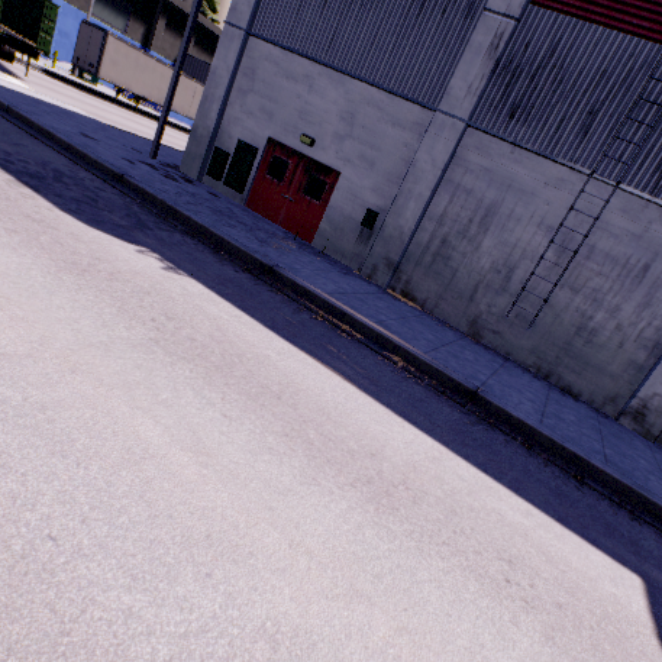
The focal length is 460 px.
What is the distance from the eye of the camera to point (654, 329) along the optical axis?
10.7m

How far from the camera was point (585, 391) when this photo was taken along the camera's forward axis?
11.5 meters

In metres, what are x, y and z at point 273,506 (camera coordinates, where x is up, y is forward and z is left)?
(-1.47, 3.83, 0.47)

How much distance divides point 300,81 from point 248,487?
46.3 feet

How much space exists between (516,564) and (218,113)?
16.1m

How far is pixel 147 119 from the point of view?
116 feet

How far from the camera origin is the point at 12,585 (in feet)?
8.22

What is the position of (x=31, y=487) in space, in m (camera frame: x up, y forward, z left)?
(-1.03, 3.11, 1.94)

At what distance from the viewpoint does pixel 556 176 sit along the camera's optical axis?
1154 centimetres

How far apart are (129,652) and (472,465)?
186 inches

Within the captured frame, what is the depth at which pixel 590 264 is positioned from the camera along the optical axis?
1129 cm

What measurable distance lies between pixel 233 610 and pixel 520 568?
3.02 metres

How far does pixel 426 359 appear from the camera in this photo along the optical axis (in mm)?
8698

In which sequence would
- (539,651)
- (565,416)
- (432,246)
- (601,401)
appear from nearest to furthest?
(539,651) → (565,416) → (601,401) → (432,246)

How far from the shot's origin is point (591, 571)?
4887mm

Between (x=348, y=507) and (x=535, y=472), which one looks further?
(x=535, y=472)

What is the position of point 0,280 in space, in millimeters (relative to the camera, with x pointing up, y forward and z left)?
(542, 5407, 3619)

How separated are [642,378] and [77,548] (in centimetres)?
1225

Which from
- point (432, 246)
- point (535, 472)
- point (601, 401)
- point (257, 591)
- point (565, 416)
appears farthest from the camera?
point (432, 246)

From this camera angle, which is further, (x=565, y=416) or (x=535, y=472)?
(x=565, y=416)

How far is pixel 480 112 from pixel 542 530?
10.9 m

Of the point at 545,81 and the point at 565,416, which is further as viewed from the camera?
the point at 545,81

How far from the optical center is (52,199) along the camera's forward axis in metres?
8.85
